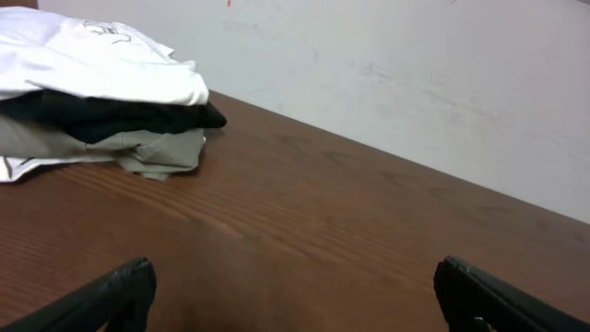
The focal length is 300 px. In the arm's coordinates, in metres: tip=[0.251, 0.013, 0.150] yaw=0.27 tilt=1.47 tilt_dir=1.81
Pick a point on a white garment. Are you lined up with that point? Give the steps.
White garment: at (83, 58)
Where the gripper would land if lowered straight down: below the picture
Error right in the picture ~ -0.203 m
Error up in the picture ~ 0.240 m
Picture right, in the arm's axes = (cos(yaw), sin(yaw)) = (cos(0.27), sin(0.27)) = (0.964, 0.267)
Picture up, in the arm's axes = (-sin(yaw), cos(yaw)) = (-0.267, 0.964)
Move = error right * picture right + error up * picture up = -0.203 * (0.964, 0.267) + 0.240 * (-0.267, 0.964) = (-0.260, 0.177) m
New position = tip + move = (0.251, 0.013) + (-0.260, 0.177) = (-0.009, 0.190) m
Distance to move = sqrt((-0.260)**2 + 0.177**2) = 0.315 m
Lined up (within 0.02 m)? 0.315 >= 0.02, so no
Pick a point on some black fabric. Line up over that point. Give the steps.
Black fabric: at (90, 118)
Where the gripper would land if lowered straight down: below the picture
Error right in the picture ~ -0.172 m
Error up in the picture ~ 0.196 m
Picture right, in the arm's axes = (cos(yaw), sin(yaw)) = (cos(0.27), sin(0.27)) = (0.964, 0.267)
Picture up, in the arm's axes = (-sin(yaw), cos(yaw)) = (-0.267, 0.964)
Move = error right * picture right + error up * picture up = -0.172 * (0.964, 0.267) + 0.196 * (-0.267, 0.964) = (-0.218, 0.143) m
New position = tip + move = (0.251, 0.013) + (-0.218, 0.143) = (0.033, 0.156) m
Distance to move = sqrt((-0.218)**2 + 0.143**2) = 0.261 m
Already lined up (within 0.02 m)? 0.261 >= 0.02, so no
